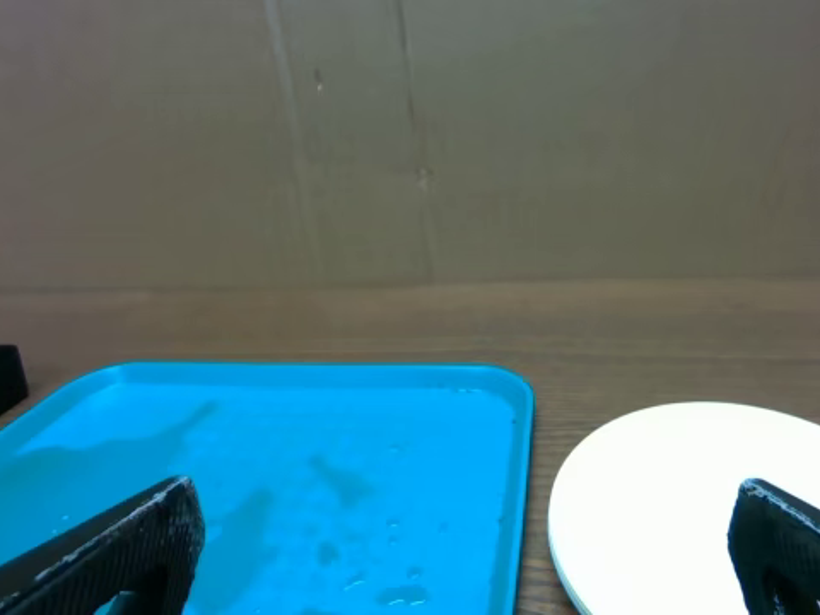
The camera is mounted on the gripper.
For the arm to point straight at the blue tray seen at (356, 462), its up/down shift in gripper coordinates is 18.3 cm down.
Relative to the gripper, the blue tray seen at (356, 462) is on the left.
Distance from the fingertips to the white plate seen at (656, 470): 27.0 cm.
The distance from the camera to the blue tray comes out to 37.7 cm.
